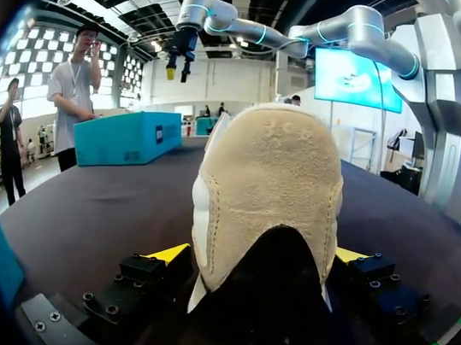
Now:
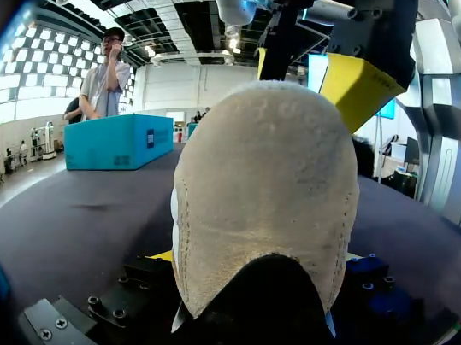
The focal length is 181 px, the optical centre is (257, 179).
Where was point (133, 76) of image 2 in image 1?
[140, 71]
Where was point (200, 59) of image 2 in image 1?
[207, 53]
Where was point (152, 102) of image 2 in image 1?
[160, 97]
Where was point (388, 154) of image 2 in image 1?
[396, 148]
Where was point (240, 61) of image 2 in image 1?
[248, 55]
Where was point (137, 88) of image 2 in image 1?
[144, 83]
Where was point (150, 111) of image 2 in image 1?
[158, 105]
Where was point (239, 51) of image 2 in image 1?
[246, 45]
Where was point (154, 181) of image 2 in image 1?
[164, 174]
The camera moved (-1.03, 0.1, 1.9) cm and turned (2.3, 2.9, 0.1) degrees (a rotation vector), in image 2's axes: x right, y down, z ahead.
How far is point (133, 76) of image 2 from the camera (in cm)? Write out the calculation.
Match in image 1: (140, 71)
Lens distortion: too large to triangulate
Estimated depth ≈ 507.1 cm
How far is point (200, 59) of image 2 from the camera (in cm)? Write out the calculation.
Match in image 1: (207, 53)
Lens distortion: too large to triangulate
Estimated depth ≈ 564.8 cm
